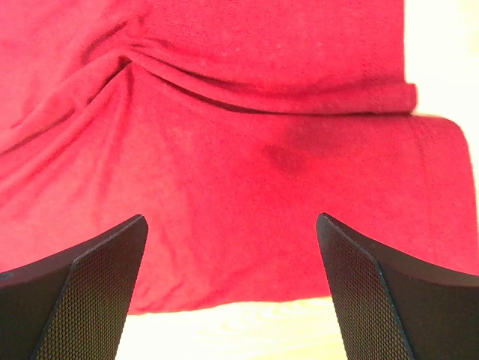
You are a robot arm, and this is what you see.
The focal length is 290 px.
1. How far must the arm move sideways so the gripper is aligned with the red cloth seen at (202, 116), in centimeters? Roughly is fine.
Left: 2 centimeters
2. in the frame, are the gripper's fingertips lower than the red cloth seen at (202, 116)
Yes
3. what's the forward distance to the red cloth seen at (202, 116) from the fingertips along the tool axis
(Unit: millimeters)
About 101 millimeters
